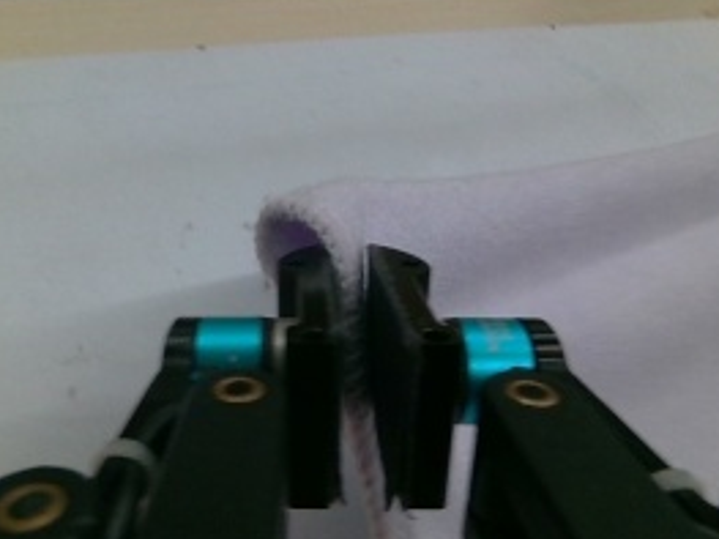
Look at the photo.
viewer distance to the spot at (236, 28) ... 26.0 cm
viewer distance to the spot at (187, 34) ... 24.8 cm
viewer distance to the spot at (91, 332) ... 15.1 cm
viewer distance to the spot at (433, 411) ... 7.9 cm
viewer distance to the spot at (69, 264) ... 16.1 cm
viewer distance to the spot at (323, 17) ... 29.1 cm
